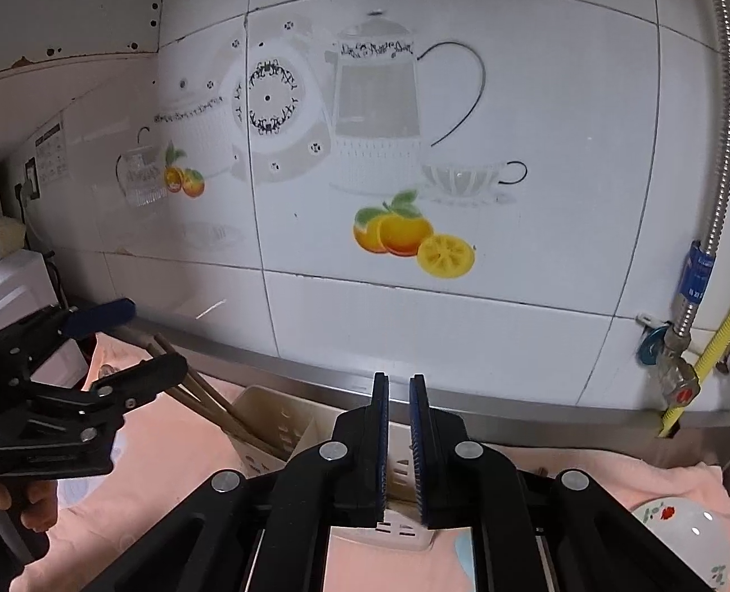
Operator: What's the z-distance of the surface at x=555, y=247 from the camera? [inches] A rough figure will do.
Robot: Somewhere near 9 in.
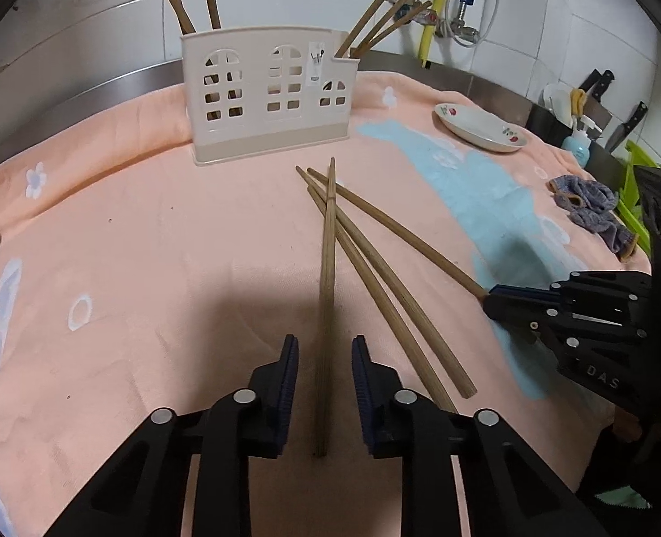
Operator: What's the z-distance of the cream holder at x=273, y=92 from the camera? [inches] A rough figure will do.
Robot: Somewhere near 9 in.
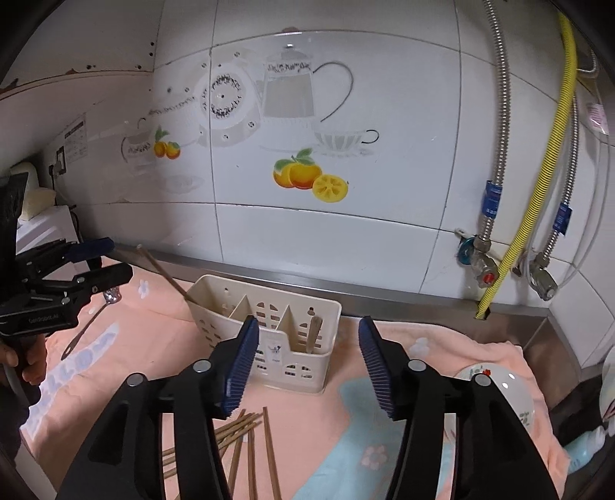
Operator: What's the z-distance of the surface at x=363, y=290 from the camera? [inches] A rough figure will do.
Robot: Somewhere near 14 in.
